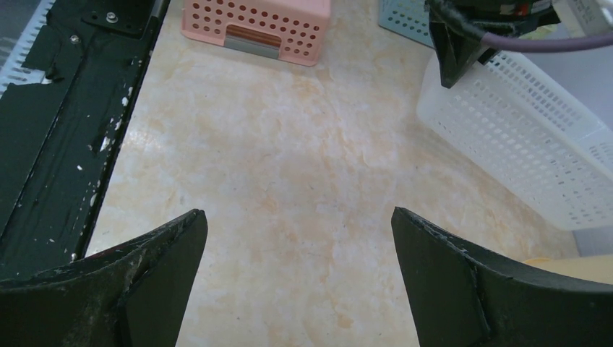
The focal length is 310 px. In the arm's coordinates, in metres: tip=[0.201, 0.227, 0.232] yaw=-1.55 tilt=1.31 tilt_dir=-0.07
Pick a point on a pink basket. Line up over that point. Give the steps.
Pink basket: pixel (282, 24)
Where the gripper would land: (233, 274)
Error right in the image ≈ 0.025 m
Error up in the image ≈ 0.325 m
Image right, in the arm's axes = (cos(yaw), sin(yaw)) = (cos(-1.55), sin(-1.55)) = (0.021, -1.000)
Image up, in the arm's axes = (-sin(yaw), cos(yaw)) = (1.000, 0.021)
Move = error right · image right + error up · image up = 0.025 · (0.021, -1.000) + 0.325 · (1.000, 0.021) = (0.326, -0.018) m
New position = tip + move = (0.201, 0.227) + (0.326, -0.018) = (0.527, 0.209) m
Distance to move = √(0.326² + (-0.018)²) = 0.326 m
Lined up to begin with (within 0.02 m)? 0.326 ≥ 0.02, so no
